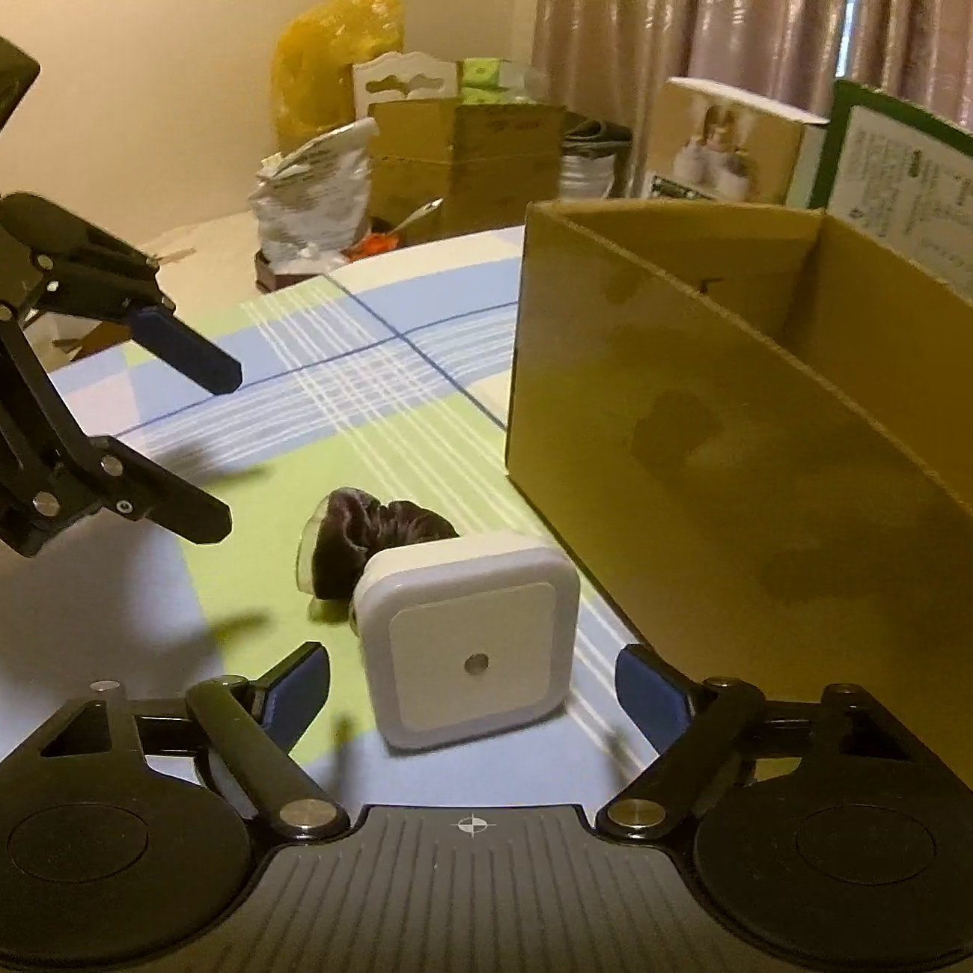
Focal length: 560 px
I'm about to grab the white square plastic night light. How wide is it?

6.0 cm

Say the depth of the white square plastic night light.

14.6 cm

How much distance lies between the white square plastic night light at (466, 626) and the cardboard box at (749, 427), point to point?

8.8 cm

